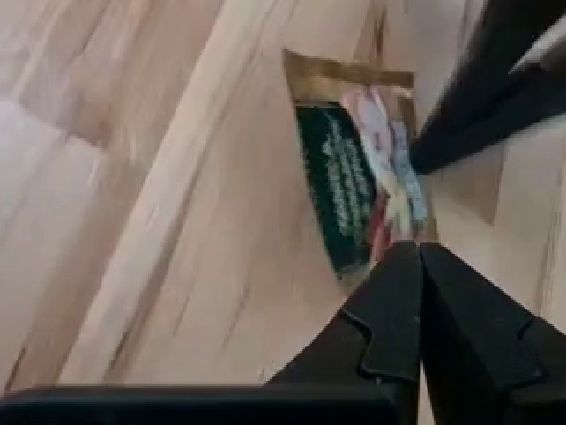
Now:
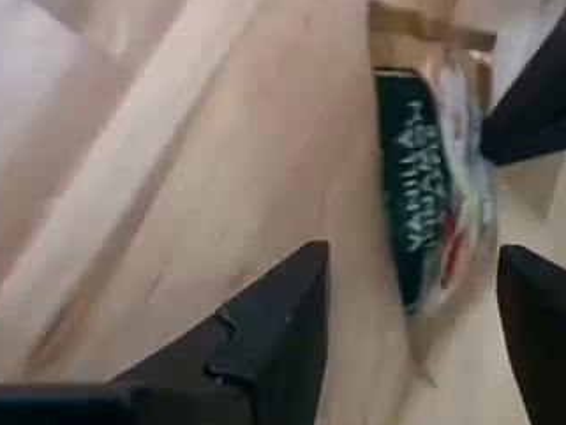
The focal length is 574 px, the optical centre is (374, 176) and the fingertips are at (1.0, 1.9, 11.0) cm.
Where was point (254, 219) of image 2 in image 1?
[248, 250]
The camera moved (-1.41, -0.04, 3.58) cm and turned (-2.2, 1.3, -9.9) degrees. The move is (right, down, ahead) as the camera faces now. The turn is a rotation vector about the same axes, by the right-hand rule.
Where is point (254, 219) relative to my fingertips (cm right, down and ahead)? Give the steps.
In image 1: (248, 250)
Lens distortion: small
With the camera's turn undone = (248, 250) rotated by (2.2, -1.3, 9.9) degrees = (226, 204)
Parallax in x = 226 - 254 = -28 px
Pixels from centre = 226 - 374 = -148 px
Depth = (focal length * move right - pixels from centre * move ahead) / parallax = (574 * (-1.41) - (-148) * 3.58) / (-28) = (-809.34 - (-529.84)) / (-28) = -279.5 / (-28) = 10.0 cm
Right of the camera = (x - centre x) * depth / focal length = (254 - 374) * 10.0 / 574 = -2.1 cm
Down from the camera = (y - centre y) * depth / focal length = (219 - 176) * 10.0 / 574 = 0.7 cm
From the fingertips = (right, down, depth) - fingertips = (-2.1, 0.7, 10.0) - (1.0, 1.9, 11.0) = (-3.1, -1.2, -1.0) cm
Between the fingers? maybe
